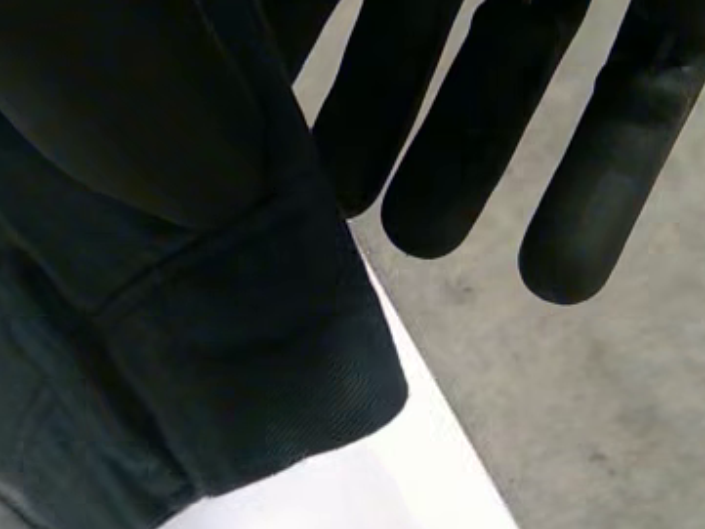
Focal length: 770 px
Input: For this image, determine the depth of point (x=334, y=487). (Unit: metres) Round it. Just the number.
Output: 0.56
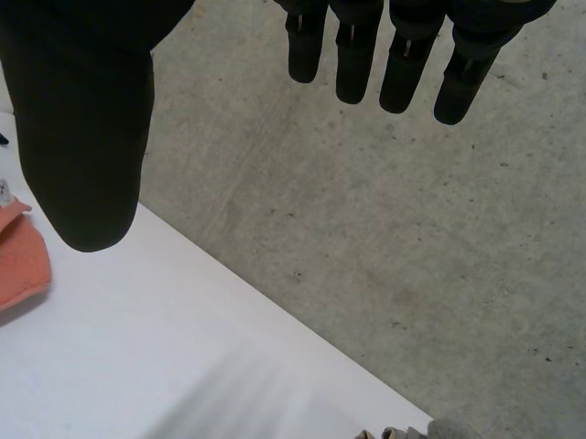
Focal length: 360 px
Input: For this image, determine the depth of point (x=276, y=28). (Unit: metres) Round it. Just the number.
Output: 0.69
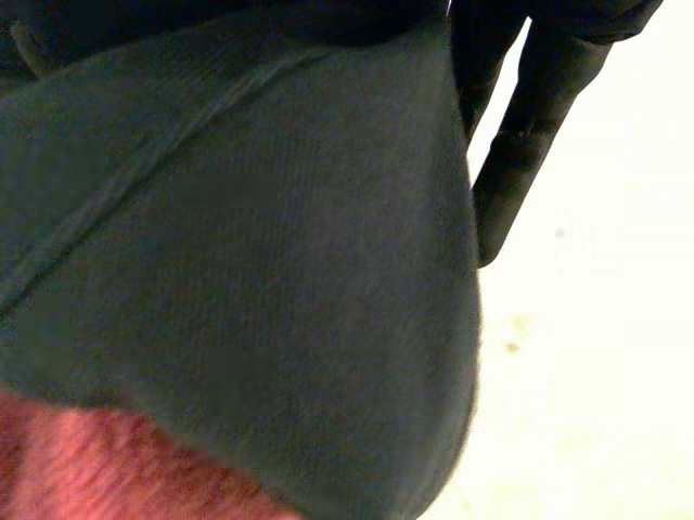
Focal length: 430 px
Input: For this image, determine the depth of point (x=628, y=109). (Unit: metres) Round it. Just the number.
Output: 0.50
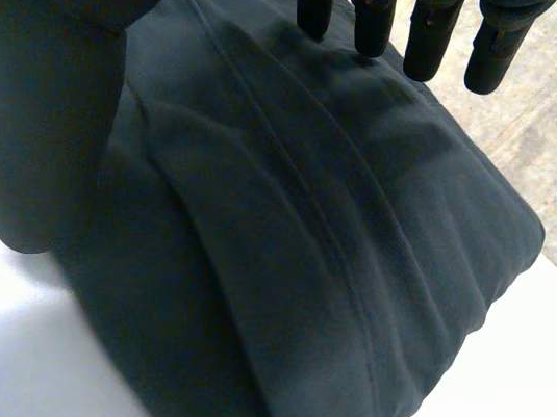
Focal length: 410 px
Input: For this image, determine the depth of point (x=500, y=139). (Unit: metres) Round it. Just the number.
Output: 0.63
